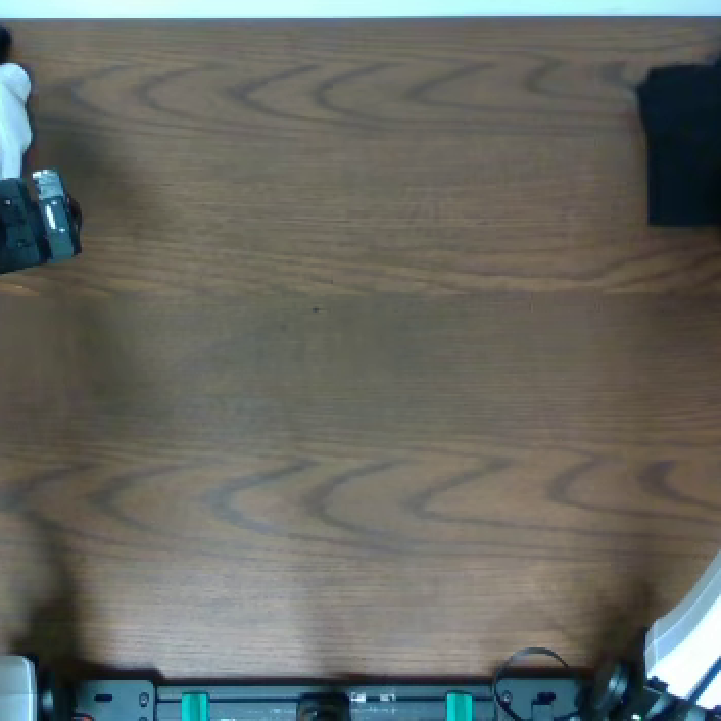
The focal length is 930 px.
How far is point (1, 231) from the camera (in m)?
0.697
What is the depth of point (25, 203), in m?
0.693
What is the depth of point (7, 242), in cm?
70.1
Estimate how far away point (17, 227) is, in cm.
69.6
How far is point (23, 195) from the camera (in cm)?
69.2
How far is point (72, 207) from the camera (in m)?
0.765
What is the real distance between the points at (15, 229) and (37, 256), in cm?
2.6
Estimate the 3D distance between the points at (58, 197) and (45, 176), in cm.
1.8
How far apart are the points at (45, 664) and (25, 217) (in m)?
0.346
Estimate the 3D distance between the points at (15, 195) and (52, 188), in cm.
3.2
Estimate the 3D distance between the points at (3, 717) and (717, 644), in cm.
49.1
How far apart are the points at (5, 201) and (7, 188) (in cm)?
0.9
